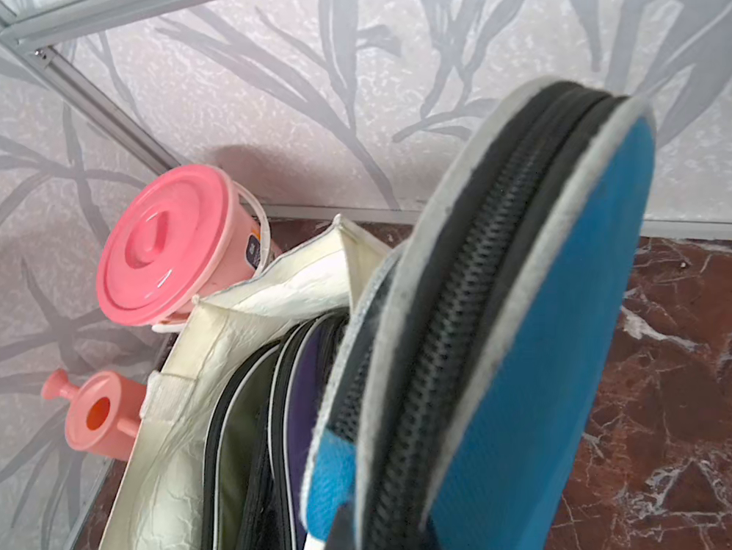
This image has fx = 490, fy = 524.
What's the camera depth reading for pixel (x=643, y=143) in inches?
3.8 in.
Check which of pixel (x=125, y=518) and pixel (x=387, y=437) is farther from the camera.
Pixel (x=125, y=518).
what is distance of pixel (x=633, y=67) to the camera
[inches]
16.1 in.
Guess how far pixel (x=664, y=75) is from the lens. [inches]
16.0 in.
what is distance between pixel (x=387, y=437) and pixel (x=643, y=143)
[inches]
2.9 in.
